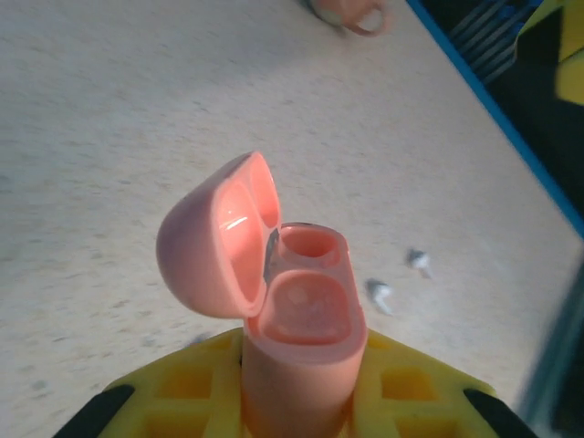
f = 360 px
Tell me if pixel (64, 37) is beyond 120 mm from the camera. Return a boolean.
True
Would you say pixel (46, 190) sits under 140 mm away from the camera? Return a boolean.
False
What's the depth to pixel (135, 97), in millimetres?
About 315 mm.
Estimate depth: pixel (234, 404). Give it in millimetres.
About 61 mm.
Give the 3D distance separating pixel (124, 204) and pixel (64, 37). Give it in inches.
About 6.4 in.
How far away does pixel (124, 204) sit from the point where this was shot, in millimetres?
About 275 mm.
